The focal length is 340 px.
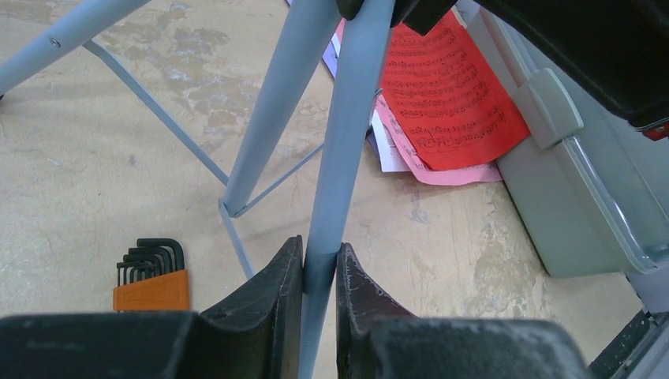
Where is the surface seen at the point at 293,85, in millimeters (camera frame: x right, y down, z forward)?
(-20, -47, 152)

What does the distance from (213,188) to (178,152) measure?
0.152 feet

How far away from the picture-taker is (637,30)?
100 millimetres

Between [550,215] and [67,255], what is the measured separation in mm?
512

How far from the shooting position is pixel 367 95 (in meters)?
0.107

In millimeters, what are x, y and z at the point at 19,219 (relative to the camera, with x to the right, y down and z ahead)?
(-230, 21, 242)

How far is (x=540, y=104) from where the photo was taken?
0.423 m

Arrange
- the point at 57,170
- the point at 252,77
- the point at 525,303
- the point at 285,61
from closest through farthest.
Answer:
the point at 285,61 → the point at 57,170 → the point at 252,77 → the point at 525,303

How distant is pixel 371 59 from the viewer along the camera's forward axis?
102mm

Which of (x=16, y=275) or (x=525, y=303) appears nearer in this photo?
(x=16, y=275)

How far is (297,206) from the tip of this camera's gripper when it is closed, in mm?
198

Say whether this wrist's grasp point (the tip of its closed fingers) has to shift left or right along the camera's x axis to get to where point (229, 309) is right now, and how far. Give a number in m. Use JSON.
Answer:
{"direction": "left", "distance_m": 0.017}

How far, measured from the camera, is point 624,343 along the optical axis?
1.564 ft

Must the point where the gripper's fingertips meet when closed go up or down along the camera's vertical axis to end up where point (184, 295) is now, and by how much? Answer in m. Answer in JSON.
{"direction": "down", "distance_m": 0.055}

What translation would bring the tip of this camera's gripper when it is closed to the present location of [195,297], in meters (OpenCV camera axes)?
(-0.107, 0.060, 0.121)

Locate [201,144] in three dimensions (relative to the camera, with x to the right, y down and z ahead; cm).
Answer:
(-13.2, -4.5, 32.8)

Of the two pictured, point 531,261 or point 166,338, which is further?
point 531,261

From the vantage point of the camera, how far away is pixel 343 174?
11.6cm

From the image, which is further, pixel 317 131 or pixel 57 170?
pixel 317 131

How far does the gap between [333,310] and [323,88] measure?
0.265 metres

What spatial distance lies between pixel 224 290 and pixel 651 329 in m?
0.643

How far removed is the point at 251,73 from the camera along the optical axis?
39.2 cm

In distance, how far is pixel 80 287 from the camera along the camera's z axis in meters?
0.241

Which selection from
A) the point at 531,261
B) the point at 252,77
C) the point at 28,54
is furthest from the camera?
the point at 531,261

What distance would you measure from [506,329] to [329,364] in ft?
0.964

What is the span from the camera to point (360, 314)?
7.2 cm

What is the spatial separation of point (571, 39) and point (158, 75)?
35.2 centimetres
